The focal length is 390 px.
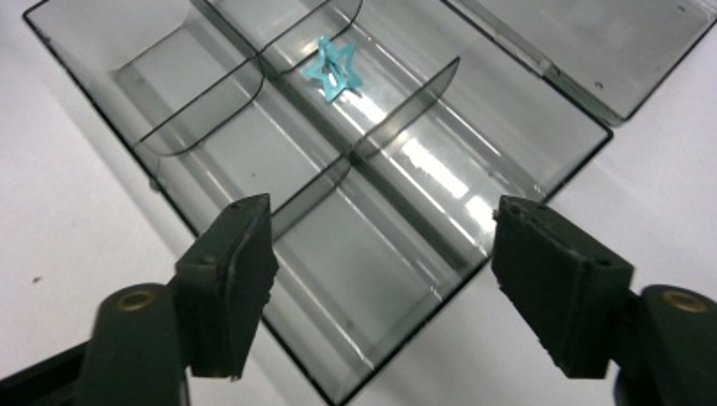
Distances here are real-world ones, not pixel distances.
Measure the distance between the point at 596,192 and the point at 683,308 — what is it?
11.9 cm

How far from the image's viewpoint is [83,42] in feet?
0.649

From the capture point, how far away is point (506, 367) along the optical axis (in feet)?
0.489

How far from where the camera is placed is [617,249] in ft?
0.529

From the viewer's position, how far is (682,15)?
0.192 meters

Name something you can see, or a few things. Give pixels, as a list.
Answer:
- clear organizer box (108, 111)

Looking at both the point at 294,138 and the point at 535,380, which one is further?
the point at 294,138

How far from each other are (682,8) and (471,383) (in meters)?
0.207

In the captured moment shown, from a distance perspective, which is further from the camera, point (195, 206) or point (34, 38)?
point (34, 38)

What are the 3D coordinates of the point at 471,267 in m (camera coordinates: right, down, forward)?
(0.046, 0.026, 0.159)

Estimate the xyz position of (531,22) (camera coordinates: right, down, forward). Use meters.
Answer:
(0.086, -0.090, 0.194)

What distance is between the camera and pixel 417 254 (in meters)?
0.160

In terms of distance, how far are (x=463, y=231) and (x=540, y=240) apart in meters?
0.084

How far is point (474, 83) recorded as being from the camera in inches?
7.20

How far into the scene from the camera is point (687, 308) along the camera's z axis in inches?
2.45

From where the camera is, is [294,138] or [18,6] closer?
[294,138]

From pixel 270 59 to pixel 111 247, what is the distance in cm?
11.2

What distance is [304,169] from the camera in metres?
0.172
